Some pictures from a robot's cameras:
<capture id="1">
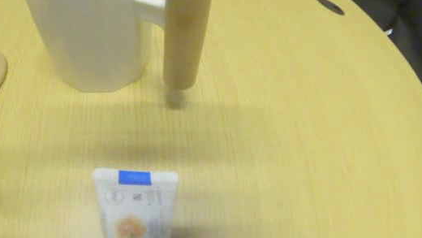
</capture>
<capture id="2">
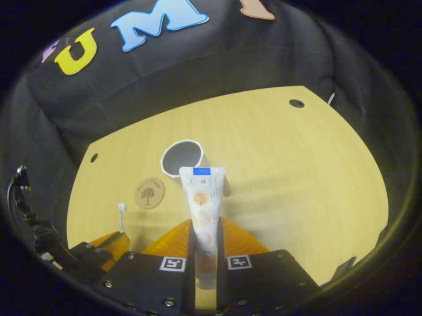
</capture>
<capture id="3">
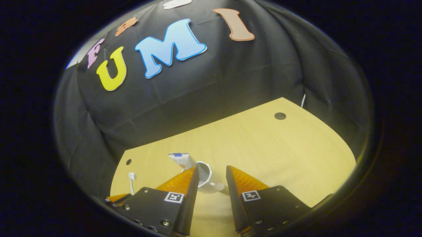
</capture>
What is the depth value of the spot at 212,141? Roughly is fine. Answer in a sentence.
In camera coordinates, the spot at 212,141 has a depth of 422 mm.
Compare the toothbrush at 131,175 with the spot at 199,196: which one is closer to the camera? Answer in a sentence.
Looking at the toothbrush at 131,175 and the spot at 199,196, the camera sits closer to the spot at 199,196.
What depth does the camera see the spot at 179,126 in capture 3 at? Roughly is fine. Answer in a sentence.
Along the camera's viewing axis, the spot at 179,126 in capture 3 is 561 mm out.
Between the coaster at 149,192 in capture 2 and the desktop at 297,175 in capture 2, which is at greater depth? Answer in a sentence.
In terms of distance to the camera, between the coaster at 149,192 in capture 2 and the desktop at 297,175 in capture 2 the larger belongs to the coaster.
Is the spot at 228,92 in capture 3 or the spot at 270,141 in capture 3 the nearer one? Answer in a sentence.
Comparing how far the spot at 228,92 in capture 3 and the spot at 270,141 in capture 3 are from the camera, the nearer is the spot at 270,141 in capture 3.
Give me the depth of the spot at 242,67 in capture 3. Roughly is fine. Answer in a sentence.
The camera depth at the spot at 242,67 in capture 3 is 437 mm.
